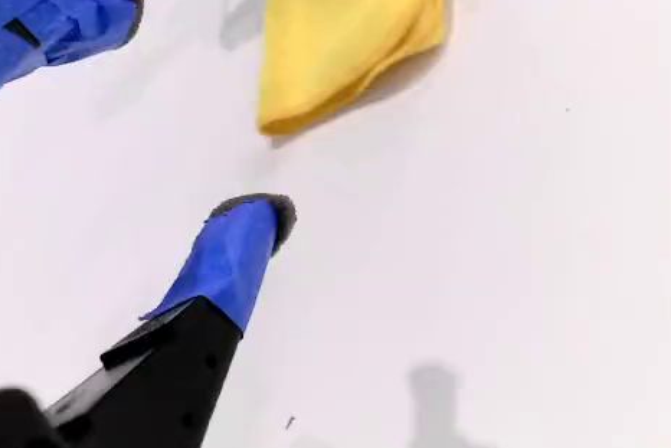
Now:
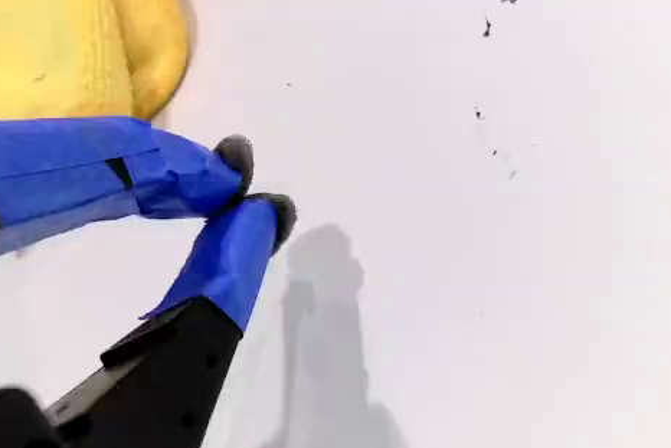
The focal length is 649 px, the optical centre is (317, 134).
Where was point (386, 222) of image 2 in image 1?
[658, 265]
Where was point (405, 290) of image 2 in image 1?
[666, 323]
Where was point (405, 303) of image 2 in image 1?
[664, 333]
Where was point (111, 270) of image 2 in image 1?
[381, 237]
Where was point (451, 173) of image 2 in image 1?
out of view
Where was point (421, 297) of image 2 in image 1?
out of view
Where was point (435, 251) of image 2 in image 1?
out of view
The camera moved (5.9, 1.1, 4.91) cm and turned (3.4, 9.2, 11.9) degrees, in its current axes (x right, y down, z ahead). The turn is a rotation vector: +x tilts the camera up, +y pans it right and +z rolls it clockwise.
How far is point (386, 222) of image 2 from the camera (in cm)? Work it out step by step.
Same point in image 1: (658, 265)
Lens distortion: small
With the camera's turn undone = (658, 265) rotated by (-3.4, -9.2, -11.9) degrees = (559, 236)
Shift in x = 559 − 386 = 173 px
Pixels from centre = 559 − 317 = 242 px
Depth = (focal length × move right − pixels from centre × move ahead) / shift = (649 × 5.9 − 242 × 4.91) / 173 = (3829.1 − 1188.22) / 173 = 2640.88 / 173 = 15.3 cm
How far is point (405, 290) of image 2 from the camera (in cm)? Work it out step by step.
Same point in image 1: (666, 323)
Lens distortion: small
With the camera's turn undone = (666, 323) rotated by (-3.4, -9.2, -11.9) degrees = (579, 288)
Shift in x = 579 − 405 = 174 px
Pixels from centre = 579 − 317 = 262 px
Depth = (focal length × move right − pixels from centre × move ahead) / shift = (649 × 5.9 − 262 × 4.91) / 174 = (3829.1 − 1286.42) / 174 = 2542.68 / 174 = 14.6 cm
